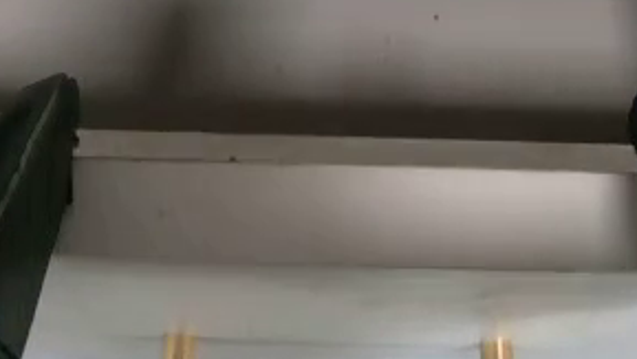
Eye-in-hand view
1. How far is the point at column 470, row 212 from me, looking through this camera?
0.142 m
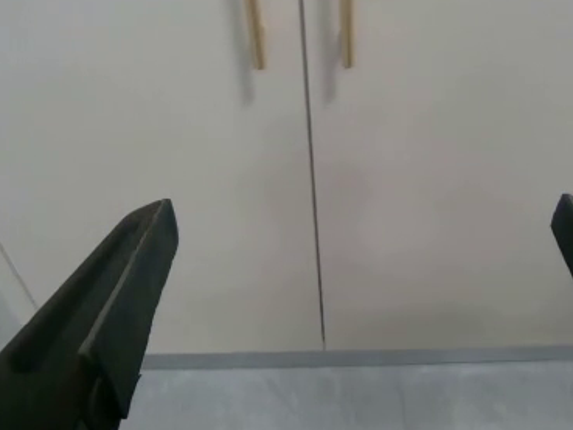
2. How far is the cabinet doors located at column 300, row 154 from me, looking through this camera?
0.553 m
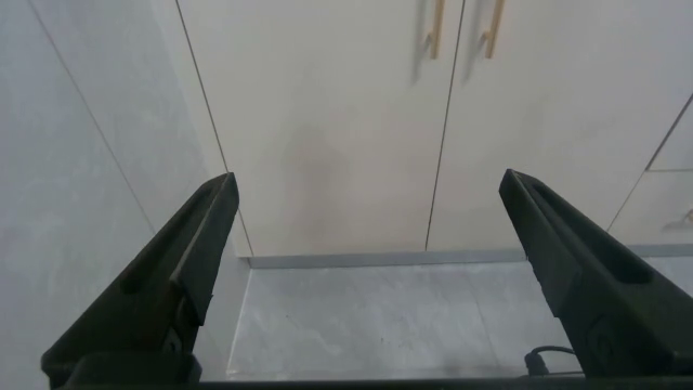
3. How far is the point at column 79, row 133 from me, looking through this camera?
0.358 m
